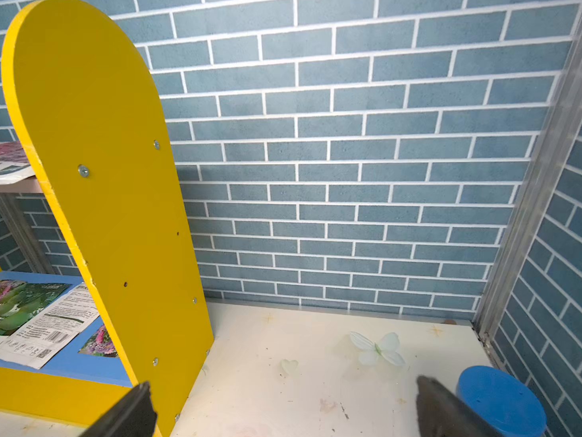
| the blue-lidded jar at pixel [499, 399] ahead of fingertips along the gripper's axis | 11.2 centimeters |
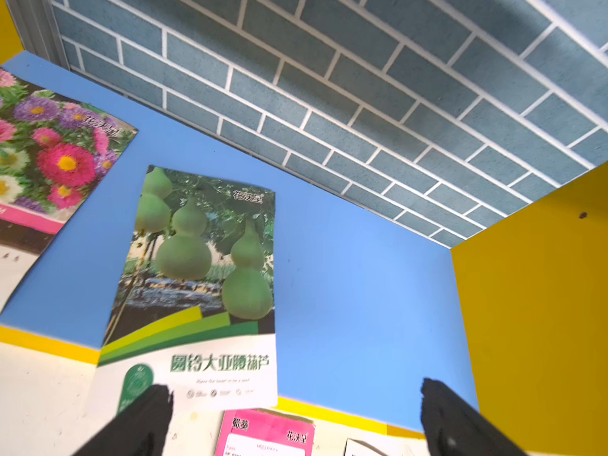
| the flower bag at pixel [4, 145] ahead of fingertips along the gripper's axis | 13.9 centimeters |
